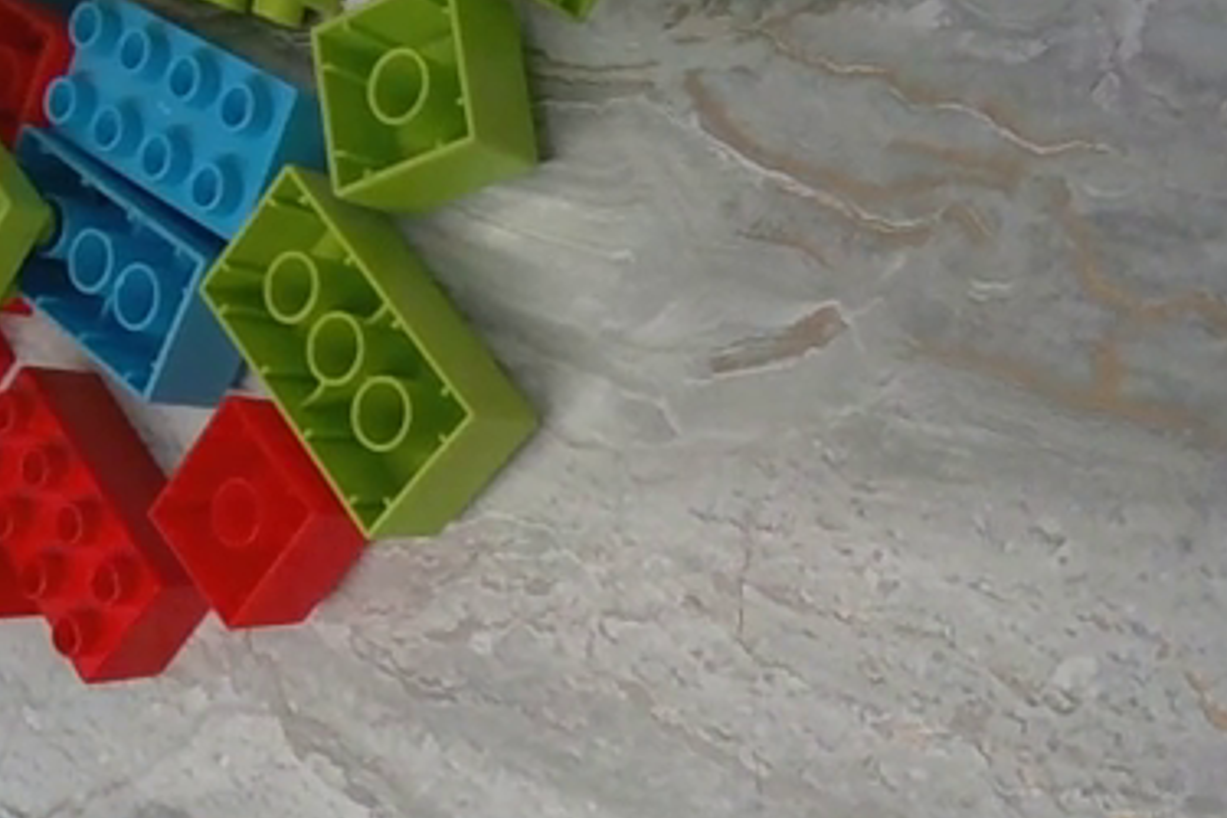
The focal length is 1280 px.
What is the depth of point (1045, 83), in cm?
19.0
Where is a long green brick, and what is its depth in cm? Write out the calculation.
Position in the image: (384, 381)
Edges: (254, 216), (470, 500)
Span in pixels = sqrt((470 - 254)**2 + (500 - 216)**2) = 357 px
True span ~ 6.7 cm
Distance from the camera = focal length * true span / span in pixels = 1280 * 6.7 / 357 = 24.0 cm
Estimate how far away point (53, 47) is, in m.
0.259
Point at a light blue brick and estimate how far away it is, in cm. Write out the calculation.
Position in the image: (178, 112)
Edges: (146, 191), (218, 47)
Span in pixels = sqrt((218 - 146)**2 + (191 - 47)**2) = 161 px
True span ~ 3.1 cm
Distance from the camera = focal length * true span / span in pixels = 1280 * 3.1 / 161 = 24.6 cm
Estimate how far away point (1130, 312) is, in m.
0.185
